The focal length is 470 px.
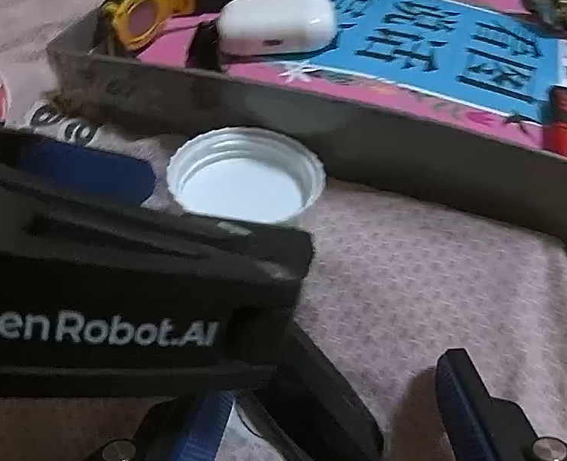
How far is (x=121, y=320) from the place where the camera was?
54 millimetres

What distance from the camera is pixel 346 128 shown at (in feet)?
0.488

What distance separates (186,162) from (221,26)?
0.106 meters

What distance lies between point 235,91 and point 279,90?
18 millimetres

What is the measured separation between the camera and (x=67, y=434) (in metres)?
0.123

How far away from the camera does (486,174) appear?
0.441ft

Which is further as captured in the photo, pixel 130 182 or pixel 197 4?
pixel 197 4

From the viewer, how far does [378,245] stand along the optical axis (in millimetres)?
148

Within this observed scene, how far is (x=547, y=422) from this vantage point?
10.7 cm

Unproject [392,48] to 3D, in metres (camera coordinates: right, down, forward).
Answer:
(0.053, -0.091, 0.216)

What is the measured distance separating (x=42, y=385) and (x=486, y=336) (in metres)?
0.118

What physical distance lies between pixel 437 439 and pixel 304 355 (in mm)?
44

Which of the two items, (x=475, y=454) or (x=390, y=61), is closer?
(x=475, y=454)

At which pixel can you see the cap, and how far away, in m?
(244, 183), 0.149 m

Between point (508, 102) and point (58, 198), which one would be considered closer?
point (58, 198)

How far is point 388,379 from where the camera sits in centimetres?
12.6

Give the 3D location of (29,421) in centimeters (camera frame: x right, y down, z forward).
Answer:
(-8.3, 5.9, 12.5)

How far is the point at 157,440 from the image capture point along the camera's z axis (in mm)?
83
